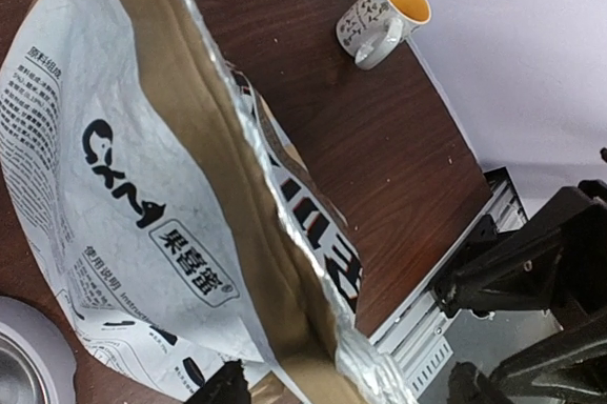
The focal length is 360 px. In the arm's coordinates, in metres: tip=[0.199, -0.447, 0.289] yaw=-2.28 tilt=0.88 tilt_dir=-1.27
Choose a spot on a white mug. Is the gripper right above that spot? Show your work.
White mug: at (393, 8)
Spot straight below the gripper: (303, 365)
Offset right in the image ~ 0.158 m
Offset up in the image ~ 0.362 m
Image right, in the arm's axes = (cos(yaw), sin(yaw)) = (cos(-2.28), sin(-2.28)) = (-0.651, -0.759)
Image up, in the arm's axes = (-sin(yaw), cos(yaw)) = (0.759, -0.651)
Move = offset right * image right + offset up * image up = 0.158 * (-0.651, -0.759) + 0.362 * (0.759, -0.651) = (0.172, -0.356) m
Target = tip + move = (0.199, -0.447) + (0.172, -0.356) = (0.371, -0.803) m
Length of the move = sqrt(0.172**2 + (-0.356)**2) = 0.395 m
Lined up (within 0.02 m)? 0.395 >= 0.02, so no
